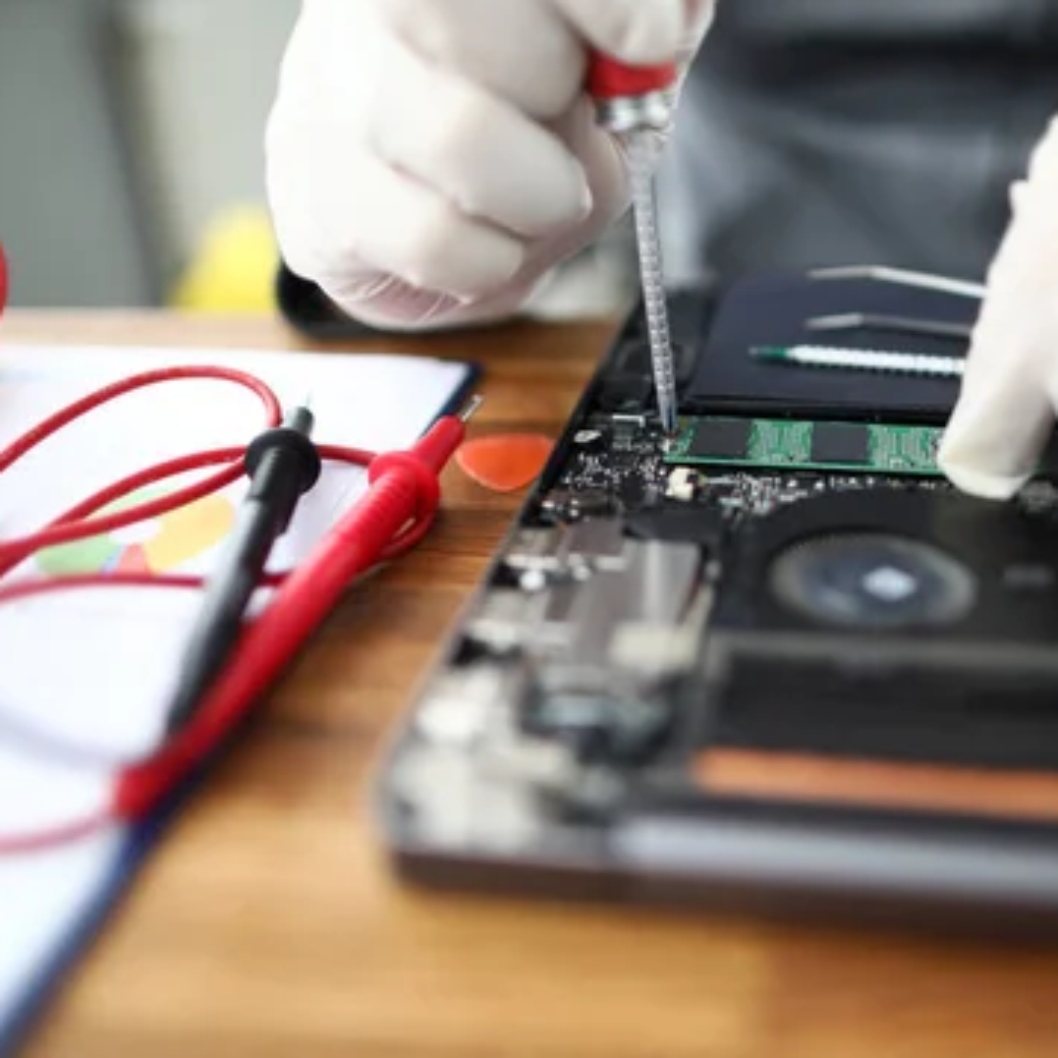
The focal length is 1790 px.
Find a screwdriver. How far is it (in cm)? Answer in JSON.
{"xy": [640, 134], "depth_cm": 40.4}
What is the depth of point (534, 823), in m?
0.30
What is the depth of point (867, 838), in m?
0.29
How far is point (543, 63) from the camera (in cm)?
41.3
